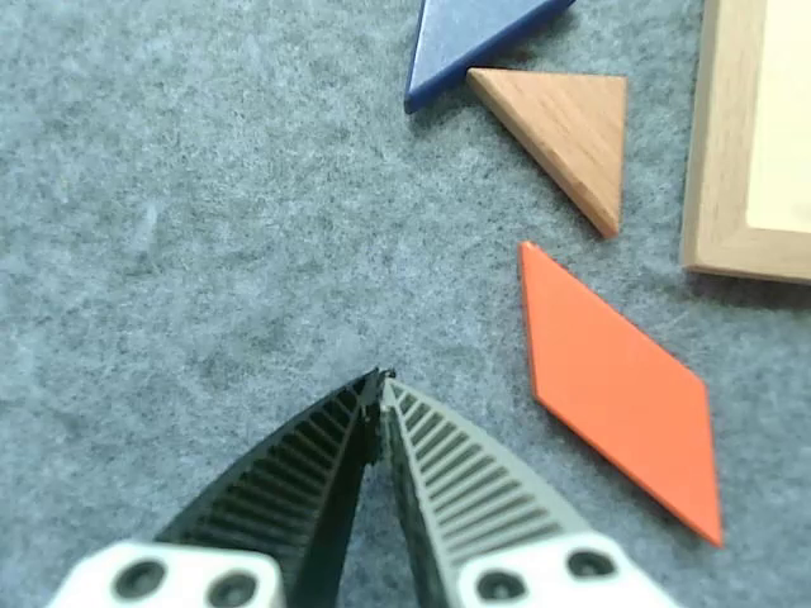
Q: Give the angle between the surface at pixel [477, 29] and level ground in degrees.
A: 3
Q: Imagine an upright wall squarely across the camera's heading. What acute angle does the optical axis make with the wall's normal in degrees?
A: 86
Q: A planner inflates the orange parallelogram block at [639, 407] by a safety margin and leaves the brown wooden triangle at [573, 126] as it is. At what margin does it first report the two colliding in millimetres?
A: 12
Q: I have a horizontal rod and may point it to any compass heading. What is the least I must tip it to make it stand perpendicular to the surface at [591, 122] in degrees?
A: 89
